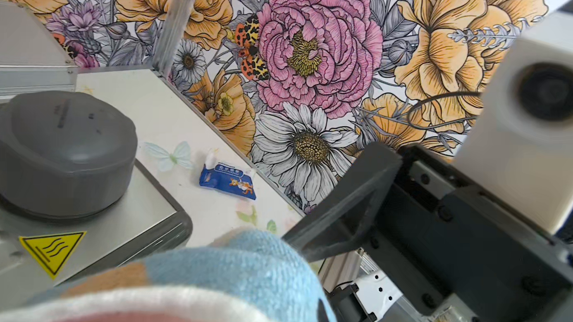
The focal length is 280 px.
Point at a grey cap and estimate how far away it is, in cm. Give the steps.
Position in the image: (64, 144)
Edge pixels: (56, 218), (70, 92)
Size in the image = √((70 - 56)² + (218 - 92)²) = 127 px
Real size ≈ 7.9 cm
Depth = focal length · real size / size in the image = 280 · 7.9 / 127 = 17.4 cm
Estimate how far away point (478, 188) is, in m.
0.135
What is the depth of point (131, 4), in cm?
68.5
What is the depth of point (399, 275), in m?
0.158
